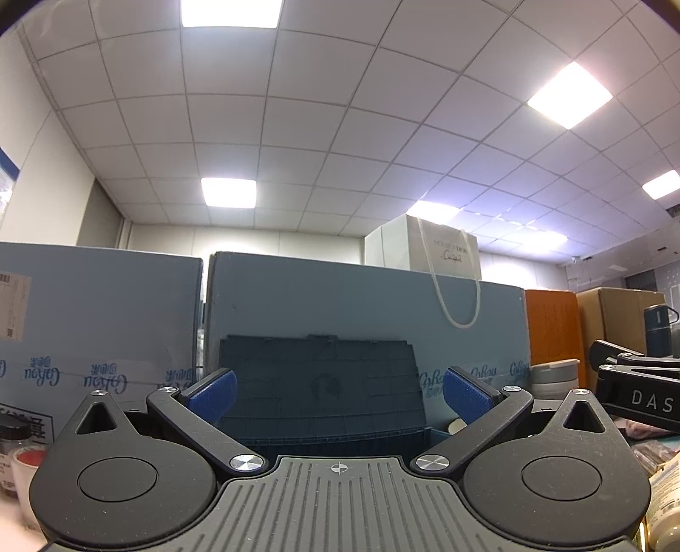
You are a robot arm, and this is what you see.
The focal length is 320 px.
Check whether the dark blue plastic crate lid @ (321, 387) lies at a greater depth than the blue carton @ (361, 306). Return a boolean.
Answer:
false
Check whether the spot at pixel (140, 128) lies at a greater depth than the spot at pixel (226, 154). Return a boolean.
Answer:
false
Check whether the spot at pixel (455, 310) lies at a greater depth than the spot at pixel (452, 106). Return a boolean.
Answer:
false
